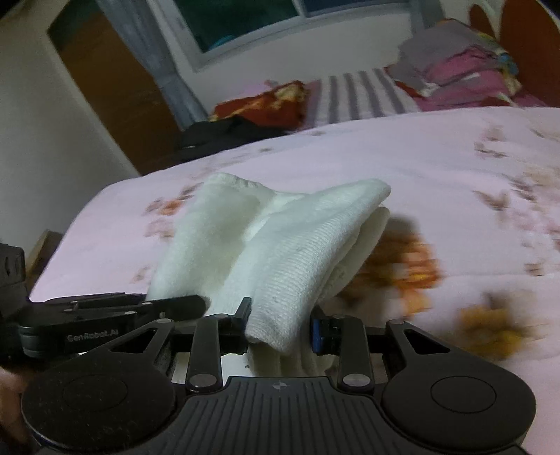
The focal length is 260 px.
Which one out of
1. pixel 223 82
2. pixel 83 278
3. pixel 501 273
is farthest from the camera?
pixel 223 82

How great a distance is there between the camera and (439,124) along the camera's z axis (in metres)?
0.342

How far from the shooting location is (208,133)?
1082 millimetres

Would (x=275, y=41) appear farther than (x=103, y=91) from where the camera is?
No

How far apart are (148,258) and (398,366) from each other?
406 mm

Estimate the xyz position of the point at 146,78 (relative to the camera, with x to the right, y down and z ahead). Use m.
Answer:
(-1.062, -1.299, 1.573)

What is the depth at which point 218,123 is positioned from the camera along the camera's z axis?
1.102 metres

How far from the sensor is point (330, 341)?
0.089 metres

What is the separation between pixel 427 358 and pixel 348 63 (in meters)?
1.864

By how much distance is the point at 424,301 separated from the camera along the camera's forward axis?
20.0 cm

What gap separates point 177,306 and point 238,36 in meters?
1.964

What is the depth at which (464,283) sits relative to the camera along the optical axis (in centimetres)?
19.3

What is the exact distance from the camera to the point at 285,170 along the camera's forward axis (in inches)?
15.60

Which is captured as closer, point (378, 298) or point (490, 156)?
point (378, 298)

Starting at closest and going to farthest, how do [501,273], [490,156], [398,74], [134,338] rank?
[134,338] < [501,273] < [490,156] < [398,74]

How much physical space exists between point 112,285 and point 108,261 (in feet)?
0.277

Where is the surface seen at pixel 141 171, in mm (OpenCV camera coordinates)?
(-1451, -746, 2395)

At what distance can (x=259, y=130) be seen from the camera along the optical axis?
103.7cm

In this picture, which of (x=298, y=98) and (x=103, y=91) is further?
(x=103, y=91)

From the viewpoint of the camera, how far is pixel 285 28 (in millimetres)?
1309

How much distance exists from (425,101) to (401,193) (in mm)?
967

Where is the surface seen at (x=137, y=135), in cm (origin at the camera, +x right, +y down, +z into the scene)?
(-134.0, -100.2, 204.6)

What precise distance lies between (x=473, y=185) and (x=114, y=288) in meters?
0.556
